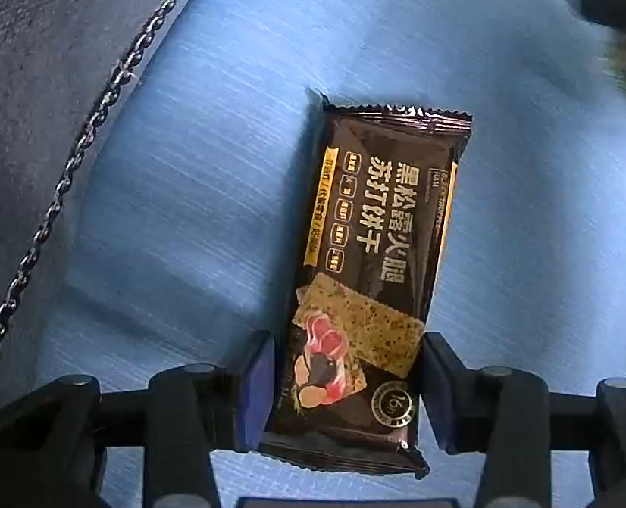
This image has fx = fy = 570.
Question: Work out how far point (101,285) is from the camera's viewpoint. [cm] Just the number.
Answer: 15.7

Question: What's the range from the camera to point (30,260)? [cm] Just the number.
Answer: 11.7

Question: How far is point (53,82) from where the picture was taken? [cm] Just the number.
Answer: 8.8

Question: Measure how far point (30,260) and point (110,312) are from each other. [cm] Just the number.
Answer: 4.3

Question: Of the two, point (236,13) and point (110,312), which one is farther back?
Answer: point (236,13)

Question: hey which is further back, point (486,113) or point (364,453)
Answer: point (486,113)

